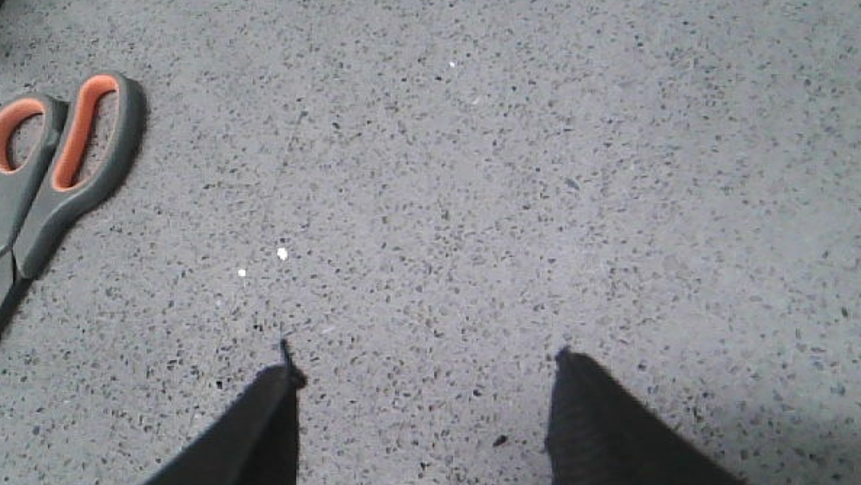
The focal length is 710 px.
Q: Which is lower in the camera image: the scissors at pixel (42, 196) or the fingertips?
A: The fingertips are lower in the camera image.
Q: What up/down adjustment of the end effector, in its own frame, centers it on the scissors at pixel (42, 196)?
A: It's 30 mm down in the gripper's frame.
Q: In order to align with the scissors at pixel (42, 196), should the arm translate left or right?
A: Left, that's it.
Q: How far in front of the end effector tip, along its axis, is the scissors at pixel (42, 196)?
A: Approx. 200 mm.
